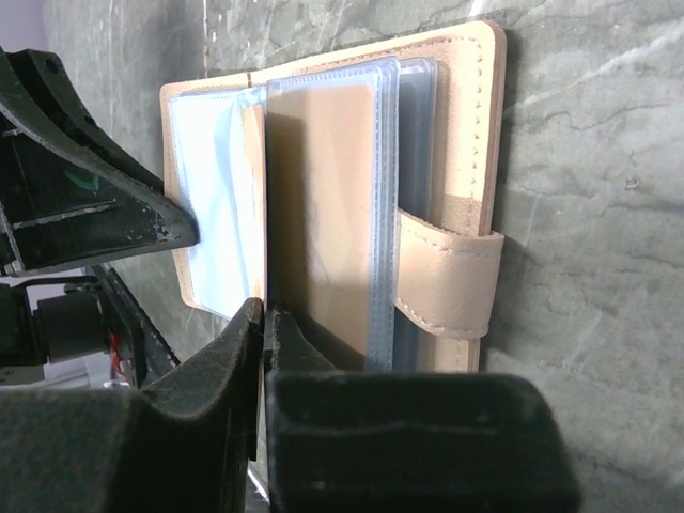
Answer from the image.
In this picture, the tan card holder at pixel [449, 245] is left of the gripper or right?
Right
